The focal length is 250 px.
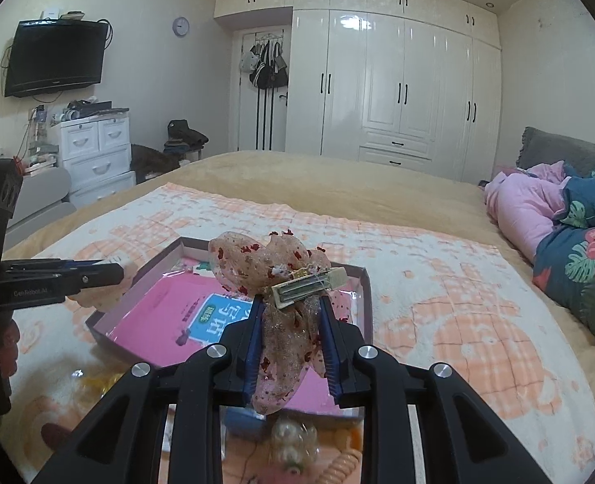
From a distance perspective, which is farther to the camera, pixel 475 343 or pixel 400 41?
pixel 400 41

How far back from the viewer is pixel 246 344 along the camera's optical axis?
81 mm

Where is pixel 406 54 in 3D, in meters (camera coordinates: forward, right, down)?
(1.850, 1.119, -1.898)

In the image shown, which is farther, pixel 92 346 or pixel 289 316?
pixel 92 346

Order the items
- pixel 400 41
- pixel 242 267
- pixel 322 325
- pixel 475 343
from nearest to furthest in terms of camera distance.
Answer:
pixel 322 325
pixel 242 267
pixel 475 343
pixel 400 41

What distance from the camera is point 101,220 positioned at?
49.1 cm

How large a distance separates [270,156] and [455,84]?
215.5 cm

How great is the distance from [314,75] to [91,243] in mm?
2566

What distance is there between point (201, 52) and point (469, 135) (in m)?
3.08

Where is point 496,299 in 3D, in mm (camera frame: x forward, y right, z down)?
(336, 354, 101)

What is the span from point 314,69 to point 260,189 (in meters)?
2.15

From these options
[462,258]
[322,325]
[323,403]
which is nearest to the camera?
[322,325]

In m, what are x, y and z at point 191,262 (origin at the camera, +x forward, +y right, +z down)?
(0.391, -0.176, 0.034)

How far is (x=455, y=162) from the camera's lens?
219.7 centimetres

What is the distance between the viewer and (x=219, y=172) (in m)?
0.99

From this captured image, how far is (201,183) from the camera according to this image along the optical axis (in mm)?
824

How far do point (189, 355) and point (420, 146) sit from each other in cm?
268.3

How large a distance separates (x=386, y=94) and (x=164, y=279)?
8.516 ft

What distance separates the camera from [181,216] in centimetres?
55.5

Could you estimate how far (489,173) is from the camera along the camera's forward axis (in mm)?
2109

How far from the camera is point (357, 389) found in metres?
0.06

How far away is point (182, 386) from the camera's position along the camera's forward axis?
0.185 feet

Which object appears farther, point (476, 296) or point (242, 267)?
point (476, 296)
